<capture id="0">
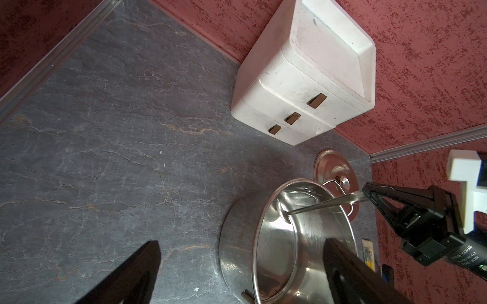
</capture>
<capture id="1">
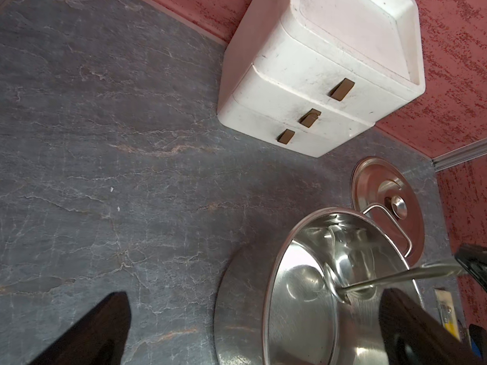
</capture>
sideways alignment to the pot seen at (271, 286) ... right by 2 centimetres
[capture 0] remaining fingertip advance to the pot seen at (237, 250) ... 14 centimetres
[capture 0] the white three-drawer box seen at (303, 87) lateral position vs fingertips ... right by 13 centimetres
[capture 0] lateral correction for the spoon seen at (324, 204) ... right
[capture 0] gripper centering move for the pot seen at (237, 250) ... left by 1 centimetre, down by 20 centimetres
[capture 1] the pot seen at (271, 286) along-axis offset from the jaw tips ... 12 centimetres
